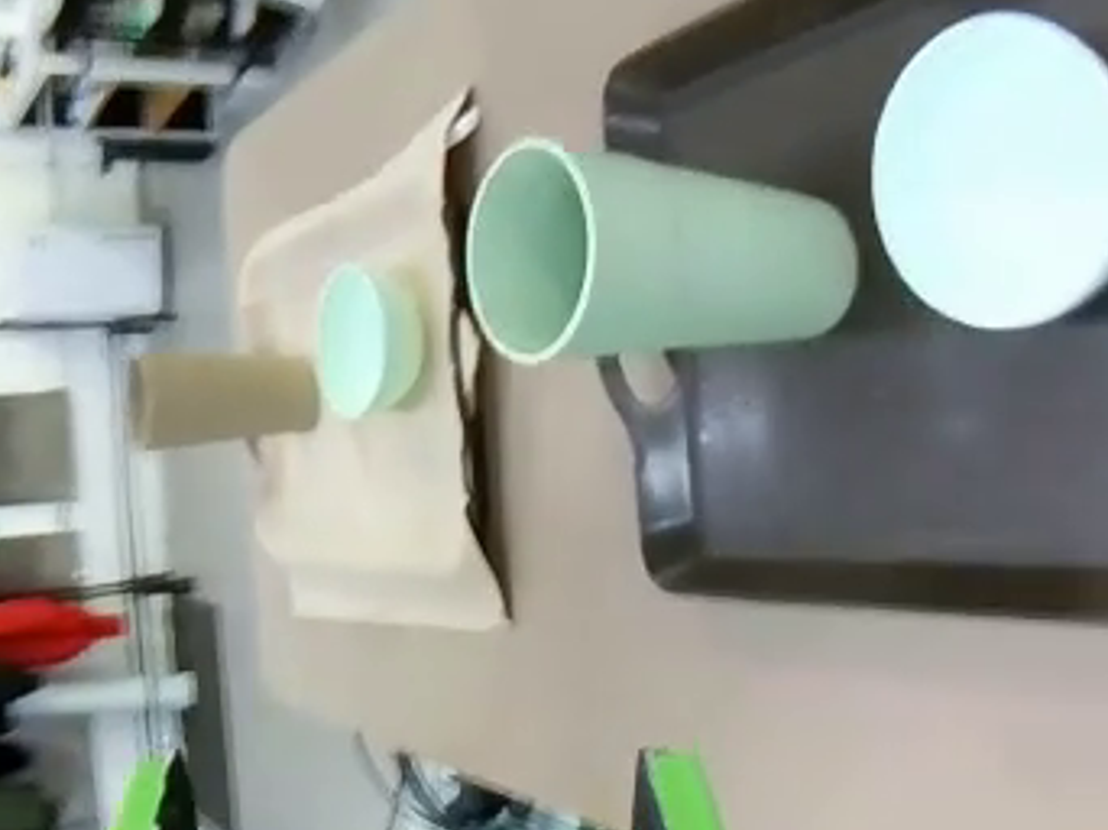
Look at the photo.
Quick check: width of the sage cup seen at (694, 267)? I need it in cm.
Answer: around 7.3 centimetres
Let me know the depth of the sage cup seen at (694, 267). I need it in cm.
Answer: around 43.7 centimetres
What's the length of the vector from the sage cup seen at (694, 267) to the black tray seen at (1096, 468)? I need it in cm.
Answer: around 17.6 centimetres
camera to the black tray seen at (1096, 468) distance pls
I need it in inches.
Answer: around 15.6 inches
